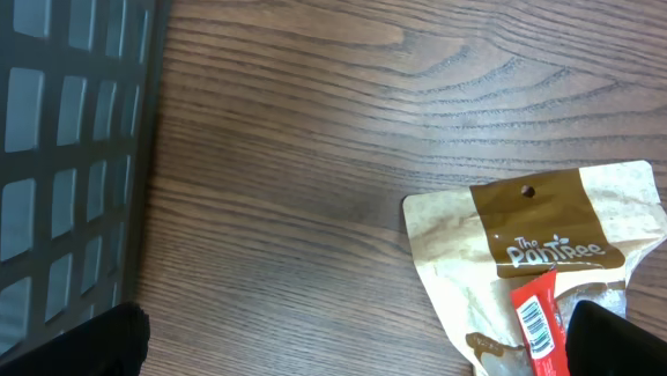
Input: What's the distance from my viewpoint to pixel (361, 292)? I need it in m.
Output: I'd say 0.257 metres.
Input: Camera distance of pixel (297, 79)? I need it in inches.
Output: I'd say 9.4 inches.
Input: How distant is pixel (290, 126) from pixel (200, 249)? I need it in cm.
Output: Somewhere around 10.4 centimetres.
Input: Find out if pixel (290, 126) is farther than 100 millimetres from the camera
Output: yes
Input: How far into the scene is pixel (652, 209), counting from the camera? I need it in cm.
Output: That's 22.8 centimetres.
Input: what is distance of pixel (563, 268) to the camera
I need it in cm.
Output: Roughly 21.3 centimetres from the viewpoint.
